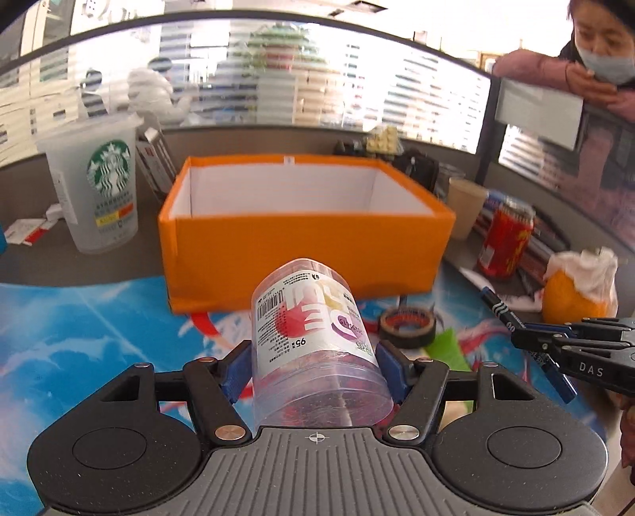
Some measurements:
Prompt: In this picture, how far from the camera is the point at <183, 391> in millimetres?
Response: around 85 millimeters

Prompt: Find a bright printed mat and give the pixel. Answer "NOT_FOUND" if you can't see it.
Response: <79, 341>

